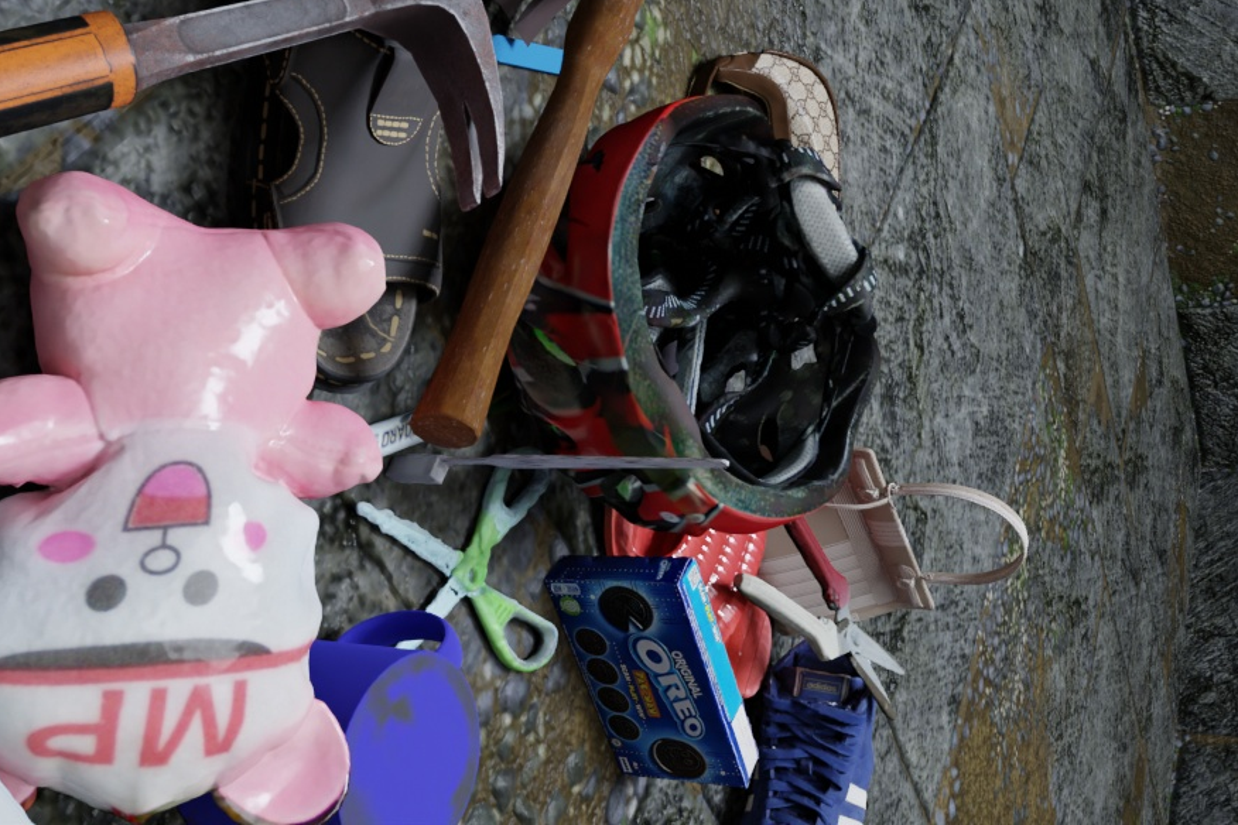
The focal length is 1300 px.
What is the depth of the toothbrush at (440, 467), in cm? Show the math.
Edges: (386, 469), (723, 469)
Real span across the view ≈ 14.2 cm
Span in the image = 723 - 386 = 337 px
Depth = focal length × real span / span in the image = 1300 × 14.2 / 337 = 54.8 cm
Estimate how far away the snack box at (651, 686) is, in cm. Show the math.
Edges: (614, 556), (698, 782)
Real span across the view ≈ 13.4 cm
Span in the image = √((698 - 614)² + (782 - 556)²) = 241 px
Depth = focal length × real span / span in the image = 1300 × 13.4 / 241 = 72.3 cm
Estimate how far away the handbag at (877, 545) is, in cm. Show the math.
Edges: (765, 540), (1028, 540)
Real span across the view ≈ 17.7 cm
Span in the image = 1028 - 765 = 263 px
Depth = focal length × real span / span in the image = 1300 × 17.7 / 263 = 87.5 cm
